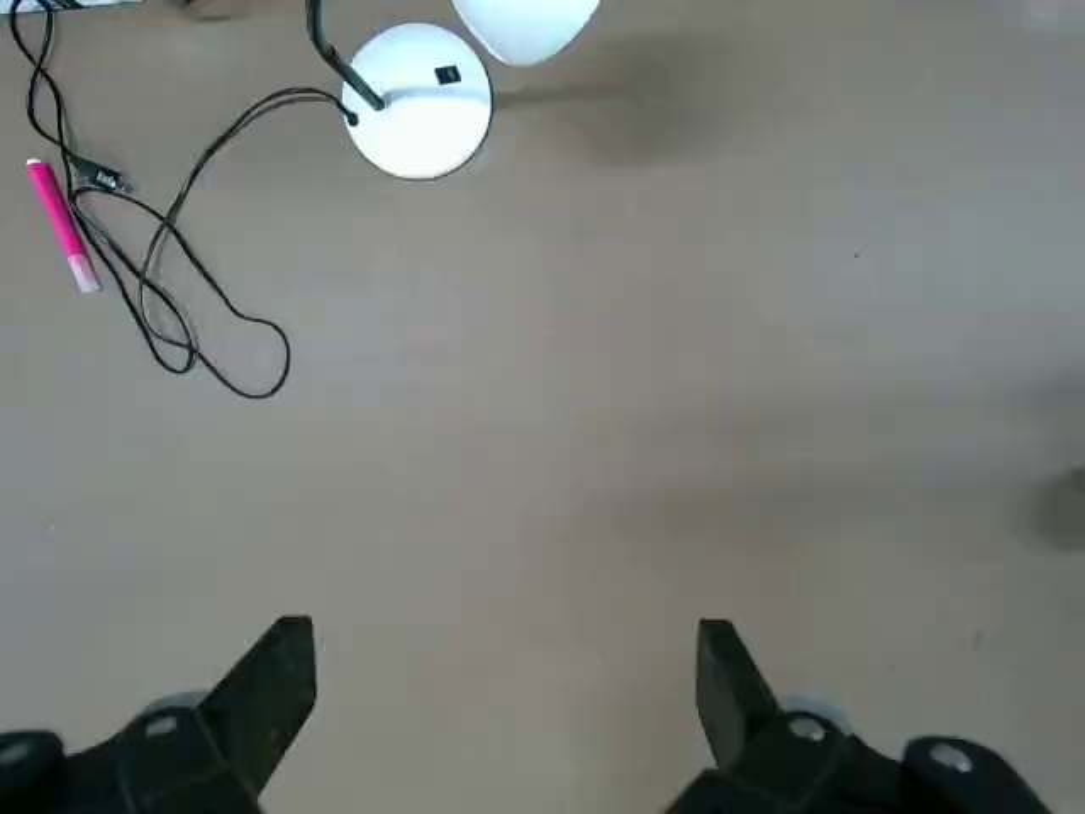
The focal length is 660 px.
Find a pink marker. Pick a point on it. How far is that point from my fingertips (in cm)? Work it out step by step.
Where the fingertips would meet: pixel (510, 630), depth ≈ 15.6 cm
Pink marker: pixel (39, 173), depth ≈ 61.9 cm
Ahead = object depth - fingertip depth = 61.9 - 15.6 = 46.3 cm
Right of the fingertips ≈ -47.2 cm
Down from the fingertips ≈ -28.1 cm
Total distance = √(ahead² + right² + down²) = √(46.3² + (-47.2)² + (-28.1)²) = 71.8 cm
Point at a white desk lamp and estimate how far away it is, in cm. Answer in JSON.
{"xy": [424, 97], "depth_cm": 59.8}
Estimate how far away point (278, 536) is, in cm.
65.5
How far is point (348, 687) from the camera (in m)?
0.67
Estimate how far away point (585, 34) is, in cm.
60.8
